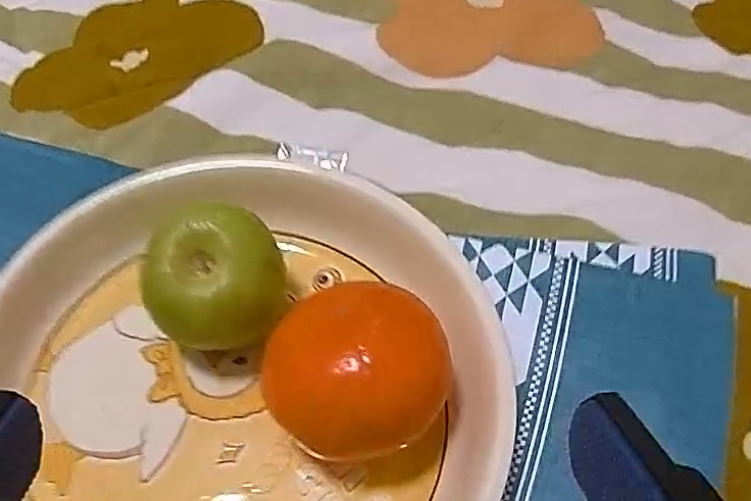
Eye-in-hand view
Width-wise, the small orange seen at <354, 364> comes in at 5.9 cm.
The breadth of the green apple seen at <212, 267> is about 5.0 cm.
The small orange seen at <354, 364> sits 17.5 cm from the camera.
